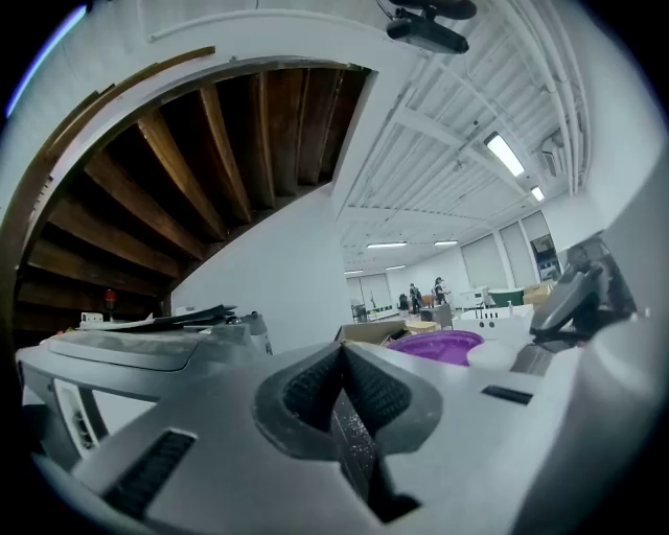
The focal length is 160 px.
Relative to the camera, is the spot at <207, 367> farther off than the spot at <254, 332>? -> no
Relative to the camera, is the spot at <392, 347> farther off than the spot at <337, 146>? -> no
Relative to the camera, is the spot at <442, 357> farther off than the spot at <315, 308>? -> no
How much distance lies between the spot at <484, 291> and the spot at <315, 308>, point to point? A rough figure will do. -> 537 centimetres
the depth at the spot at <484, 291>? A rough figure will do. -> 388 centimetres
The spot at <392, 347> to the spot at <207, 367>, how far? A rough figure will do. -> 32 centimetres
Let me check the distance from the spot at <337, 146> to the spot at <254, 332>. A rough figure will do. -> 173 centimetres
